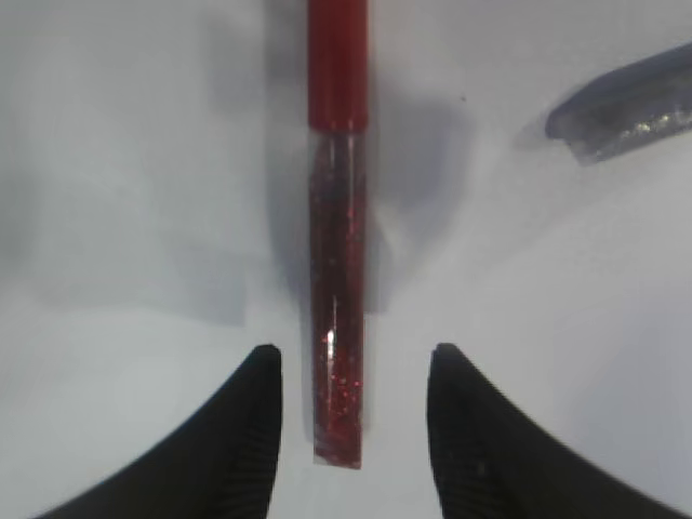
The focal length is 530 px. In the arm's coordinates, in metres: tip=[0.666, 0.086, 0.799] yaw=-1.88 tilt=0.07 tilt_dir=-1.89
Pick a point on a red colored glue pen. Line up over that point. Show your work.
Red colored glue pen: pixel (337, 24)
Spot straight below the gripper: (351, 337)
Gap right in the image ≈ -0.004 m
Gap up in the image ≈ 0.074 m
Image right, in the arm's axes = (cos(yaw), sin(yaw)) = (cos(-1.88), sin(-1.88)) = (-0.304, -0.953)
Image up, in the arm's axes = (-sin(yaw), cos(yaw)) = (0.953, -0.304)
Move = gap right × image right + gap up × image up = -0.004 × (-0.304, -0.953) + 0.074 × (0.953, -0.304) = (0.072, -0.019) m
New position = tip + move = (0.666, 0.086) + (0.072, -0.019) = (0.738, 0.067) m
Distance to move = √(0.072² + (-0.019)²) = 0.074 m
Lined up already (within 0.02 m)? 0.074 ≥ 0.02, so no
